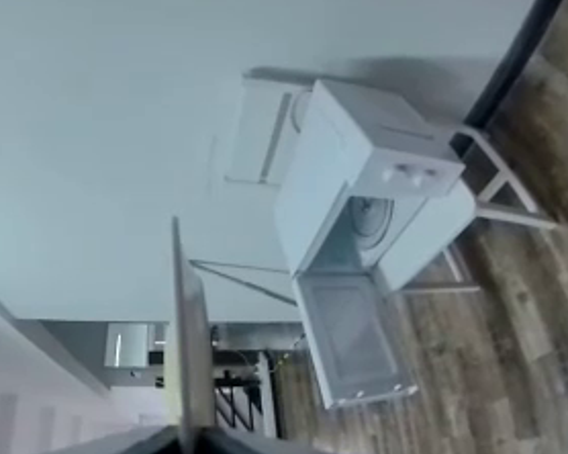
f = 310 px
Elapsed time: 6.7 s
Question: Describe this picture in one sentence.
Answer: A tilted view shows a white microwave with its door hanging open on a small white stand, next to a pale wall and above a wood-look floor.

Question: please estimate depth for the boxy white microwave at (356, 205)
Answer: ~95.5 centimetres

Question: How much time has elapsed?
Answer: 6.7 seconds

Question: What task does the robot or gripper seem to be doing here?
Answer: It seems to be opening or closing a microwave door, or getting ready to use the microwave.

